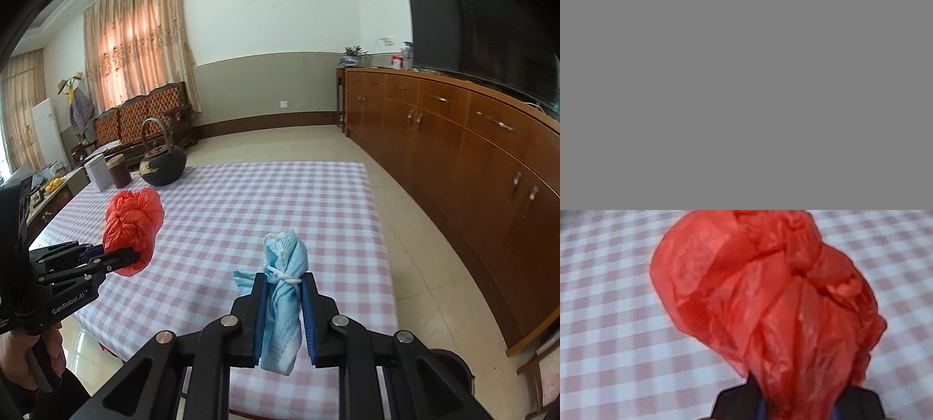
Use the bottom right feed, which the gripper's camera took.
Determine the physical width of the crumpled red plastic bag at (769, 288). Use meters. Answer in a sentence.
I'd put it at 0.049 m.
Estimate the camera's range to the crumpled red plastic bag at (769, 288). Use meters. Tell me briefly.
Close to 0.097 m.
